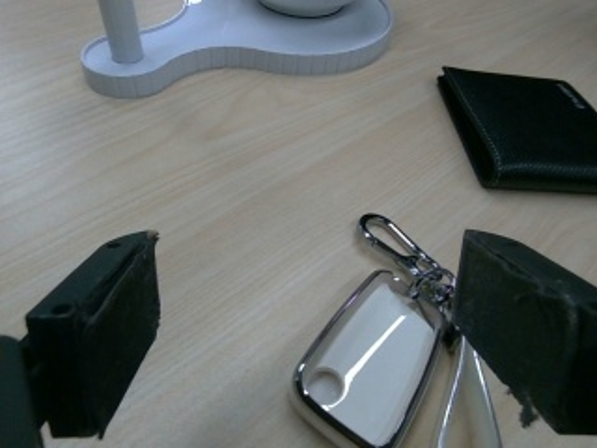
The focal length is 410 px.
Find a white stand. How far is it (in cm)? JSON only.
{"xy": [236, 43], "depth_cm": 28.0}
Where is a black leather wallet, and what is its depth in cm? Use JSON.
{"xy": [547, 131], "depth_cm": 24.0}
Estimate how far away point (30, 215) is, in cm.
19.0
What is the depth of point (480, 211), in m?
0.217
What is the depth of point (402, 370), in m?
0.146
